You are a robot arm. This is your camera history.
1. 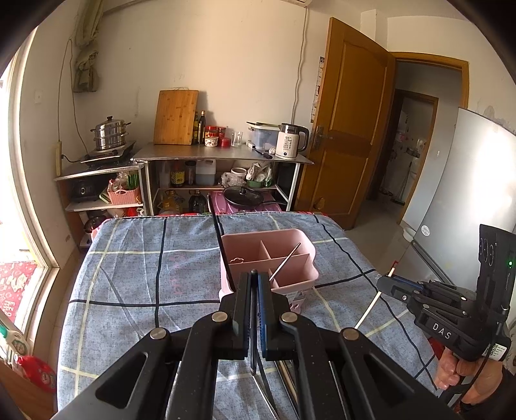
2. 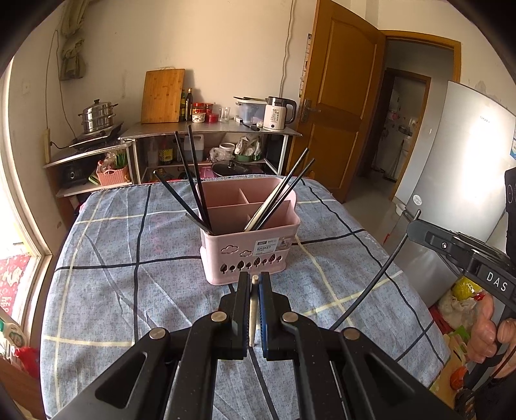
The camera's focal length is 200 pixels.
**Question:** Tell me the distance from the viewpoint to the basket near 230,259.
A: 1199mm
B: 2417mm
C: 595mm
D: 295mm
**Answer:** D

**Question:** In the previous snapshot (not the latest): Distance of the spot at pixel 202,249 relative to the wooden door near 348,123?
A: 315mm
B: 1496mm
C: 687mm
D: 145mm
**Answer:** B

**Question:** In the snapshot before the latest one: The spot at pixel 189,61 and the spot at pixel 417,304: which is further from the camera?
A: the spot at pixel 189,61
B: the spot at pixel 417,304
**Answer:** A

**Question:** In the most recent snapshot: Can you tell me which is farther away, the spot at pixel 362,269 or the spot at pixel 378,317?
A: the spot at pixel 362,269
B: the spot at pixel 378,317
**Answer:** A

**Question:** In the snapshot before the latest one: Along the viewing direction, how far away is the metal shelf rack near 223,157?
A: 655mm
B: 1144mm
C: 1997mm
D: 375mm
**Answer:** B

